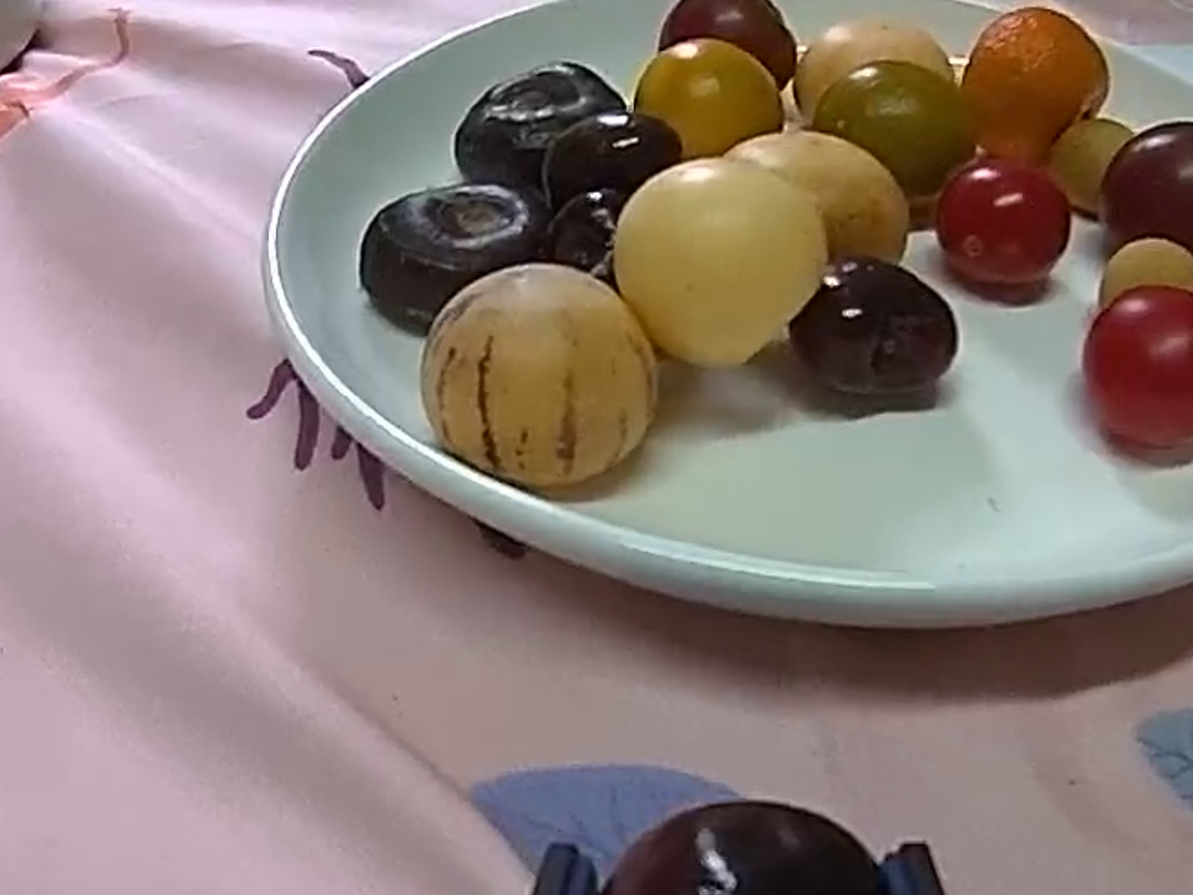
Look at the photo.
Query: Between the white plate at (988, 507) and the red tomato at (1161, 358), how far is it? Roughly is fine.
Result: about 45 millimetres
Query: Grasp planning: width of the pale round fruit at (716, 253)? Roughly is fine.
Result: about 36 millimetres
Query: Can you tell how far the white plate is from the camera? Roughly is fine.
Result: about 206 millimetres
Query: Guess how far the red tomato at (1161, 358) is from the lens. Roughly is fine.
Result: about 201 millimetres
